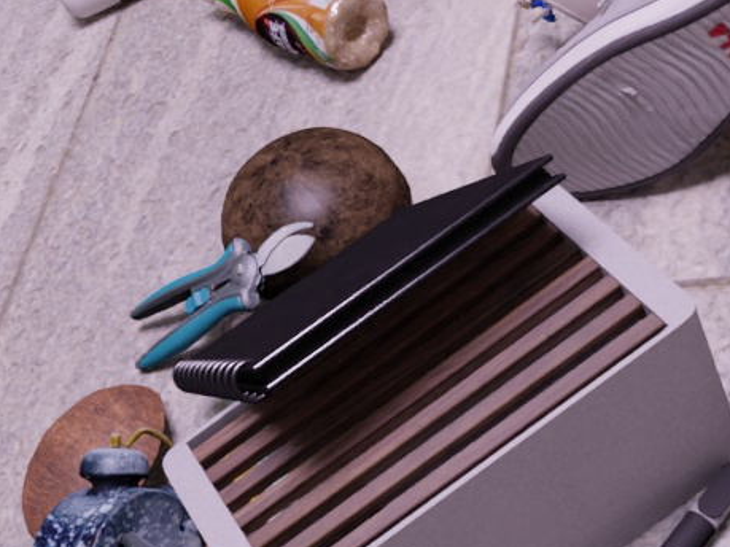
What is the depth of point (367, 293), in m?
0.72
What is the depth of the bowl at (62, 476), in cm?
83.8
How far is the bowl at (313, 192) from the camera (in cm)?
88.8
